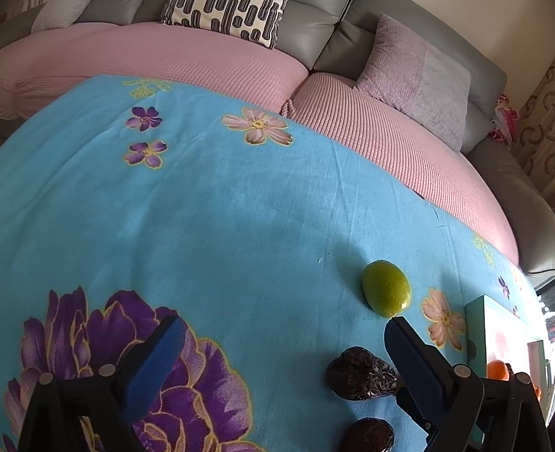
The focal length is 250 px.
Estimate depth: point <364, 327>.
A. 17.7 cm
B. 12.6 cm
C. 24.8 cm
A
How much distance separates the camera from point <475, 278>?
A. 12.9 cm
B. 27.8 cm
B
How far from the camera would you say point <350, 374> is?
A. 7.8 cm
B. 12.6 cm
B
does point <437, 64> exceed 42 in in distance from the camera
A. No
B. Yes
A
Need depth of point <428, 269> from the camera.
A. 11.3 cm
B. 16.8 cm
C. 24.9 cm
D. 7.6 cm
C
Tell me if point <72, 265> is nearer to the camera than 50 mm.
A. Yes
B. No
B
